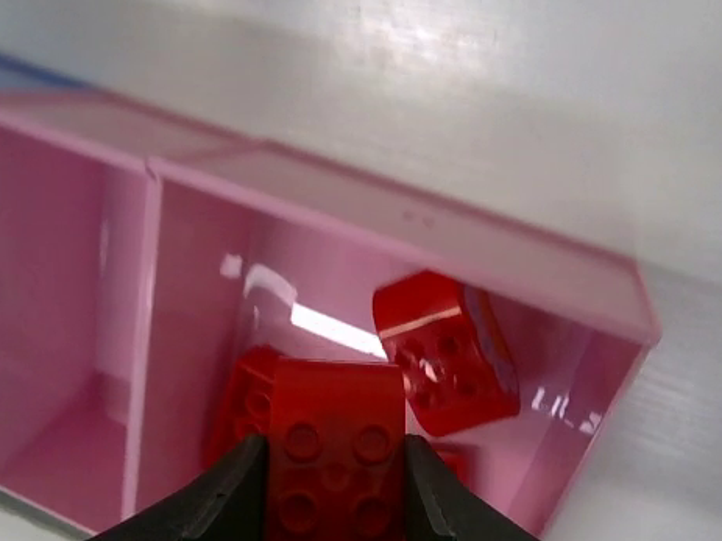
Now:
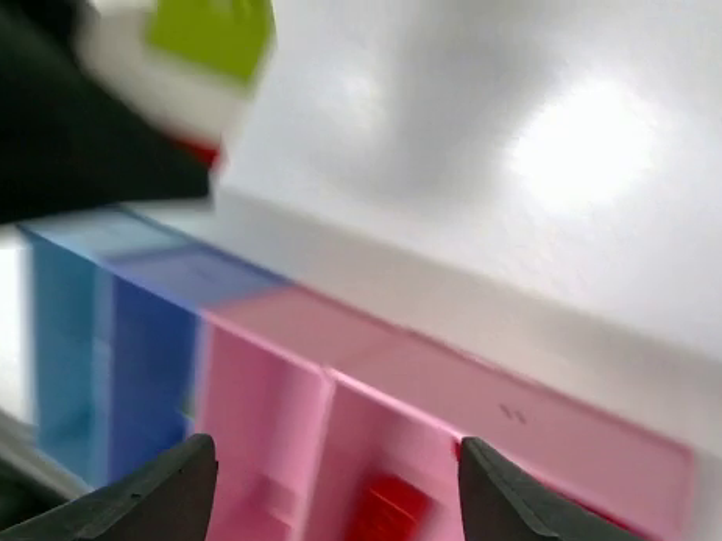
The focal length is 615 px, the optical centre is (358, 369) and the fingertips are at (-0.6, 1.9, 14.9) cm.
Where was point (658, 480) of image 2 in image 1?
[617, 288]
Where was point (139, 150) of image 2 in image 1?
out of view
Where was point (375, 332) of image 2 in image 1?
[217, 142]
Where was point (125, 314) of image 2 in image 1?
out of view
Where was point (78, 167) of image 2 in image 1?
out of view
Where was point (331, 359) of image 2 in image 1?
[155, 151]
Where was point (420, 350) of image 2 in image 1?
[286, 158]
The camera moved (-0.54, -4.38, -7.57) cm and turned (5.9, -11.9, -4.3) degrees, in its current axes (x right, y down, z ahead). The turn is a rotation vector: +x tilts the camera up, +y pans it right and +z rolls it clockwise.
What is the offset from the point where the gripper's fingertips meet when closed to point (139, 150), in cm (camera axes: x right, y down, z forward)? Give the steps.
In image 1: out of view, so can't triangulate
Estimated depth ≈ 17.5 cm
Right of the camera = (x - centre x) * depth / focal length = (139 - 358) * 17.5 / 615 = -6.2 cm
Down from the camera = (y - centre y) * depth / focal length = (150 - 369) * 17.5 / 615 = -6.2 cm
Offset = (right, down, depth) - fingertips = (-6.2, -6.2, 17.5) - (-0.6, 1.9, 14.9) = (-5.6, -8.1, 2.6) cm
Would the fingertips close on that exact spot? no
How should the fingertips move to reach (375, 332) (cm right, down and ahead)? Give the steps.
In image 1: (217, 142)
Lens distortion: small
Corrected for the turn = (217, 142) rotated by (-5.9, 11.9, 4.3) degrees = (364, 211)
Disparity in y = 211 - 332 = -121 px
Pixels from centre = 211 - 369 = -158 px
Depth = (focal length * move down - pixels from centre * move ahead) / disparity = (615 * (-4.38) - (-158) * (-7.57)) / (-121) = (-2693.7 - 1196.06) / (-121) = -3889.76 / (-121) = 32.1 cm
Right of the camera = (x - centre x) * depth / focal length = (375 - 358) * 32.1 / 615 = 0.9 cm
Down from the camera = (y - centre y) * depth / focal length = (332 - 369) * 32.1 / 615 = -1.9 cm
Offset = (right, down, depth) - fingertips = (0.9, -1.9, 32.1) - (-0.6, 1.9, 14.9) = (1.5, -3.8, 17.2) cm
Would the fingertips close on that exact spot? no
